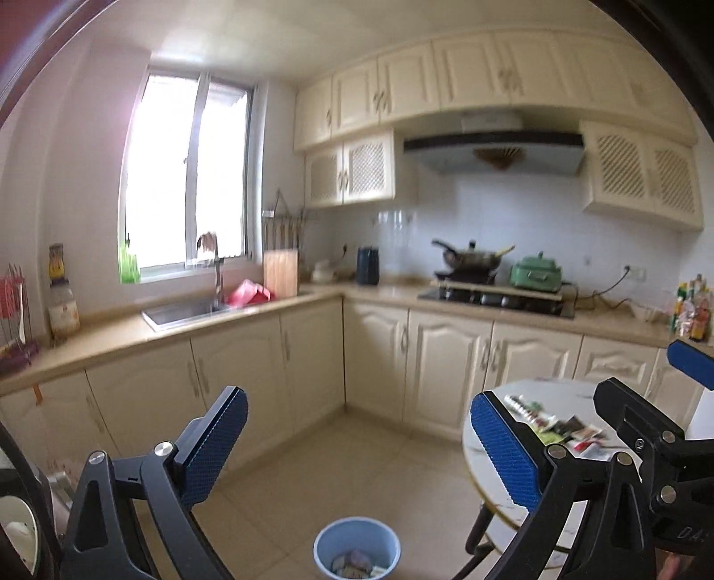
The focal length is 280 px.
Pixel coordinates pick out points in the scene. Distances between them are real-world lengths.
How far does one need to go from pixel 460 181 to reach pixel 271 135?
131.6 cm

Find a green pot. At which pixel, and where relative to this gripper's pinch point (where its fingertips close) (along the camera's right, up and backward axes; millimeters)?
(536,272), offset (809, 223, -929)

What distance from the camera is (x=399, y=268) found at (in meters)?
1.971

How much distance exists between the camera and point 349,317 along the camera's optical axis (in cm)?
165.1

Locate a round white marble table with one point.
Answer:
[576, 397]

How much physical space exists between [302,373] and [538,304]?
1.213 metres

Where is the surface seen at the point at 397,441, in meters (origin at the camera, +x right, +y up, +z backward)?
(0.237, -0.694, -1.431)

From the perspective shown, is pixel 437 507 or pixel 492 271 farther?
pixel 492 271

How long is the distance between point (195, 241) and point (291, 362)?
0.953m

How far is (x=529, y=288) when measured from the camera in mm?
1113

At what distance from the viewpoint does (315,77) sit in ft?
5.120

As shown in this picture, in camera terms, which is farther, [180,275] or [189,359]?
[180,275]

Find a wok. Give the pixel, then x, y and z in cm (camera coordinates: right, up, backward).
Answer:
[473,259], at (59.5, 27.7, -130.2)

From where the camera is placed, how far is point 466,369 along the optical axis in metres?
1.253

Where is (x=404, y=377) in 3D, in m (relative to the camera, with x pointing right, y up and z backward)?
(0.273, -0.339, -1.491)

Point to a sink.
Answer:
[183, 312]

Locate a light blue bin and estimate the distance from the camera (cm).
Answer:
[357, 533], 73.9 cm

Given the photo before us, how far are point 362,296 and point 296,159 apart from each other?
117.6 cm

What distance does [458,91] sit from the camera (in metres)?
1.045

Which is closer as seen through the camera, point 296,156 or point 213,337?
point 213,337

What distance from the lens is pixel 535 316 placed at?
100.5 cm

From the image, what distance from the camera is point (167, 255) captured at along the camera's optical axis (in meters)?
1.362
